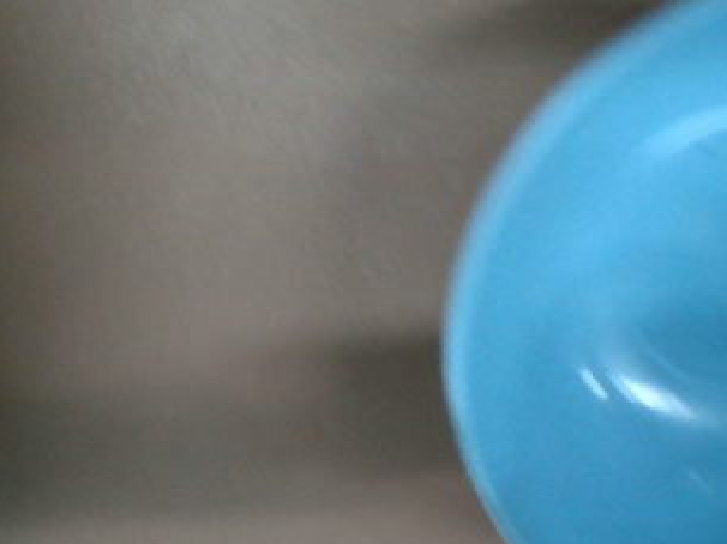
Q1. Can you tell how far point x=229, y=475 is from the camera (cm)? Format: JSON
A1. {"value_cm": 23.2}

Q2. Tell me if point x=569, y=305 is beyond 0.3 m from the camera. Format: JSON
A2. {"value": false}

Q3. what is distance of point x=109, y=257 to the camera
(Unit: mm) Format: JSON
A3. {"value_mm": 218}

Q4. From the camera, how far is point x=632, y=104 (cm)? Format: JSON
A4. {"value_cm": 18.9}

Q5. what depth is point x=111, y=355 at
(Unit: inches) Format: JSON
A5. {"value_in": 8.9}

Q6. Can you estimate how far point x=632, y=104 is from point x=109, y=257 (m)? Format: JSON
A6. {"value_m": 0.120}

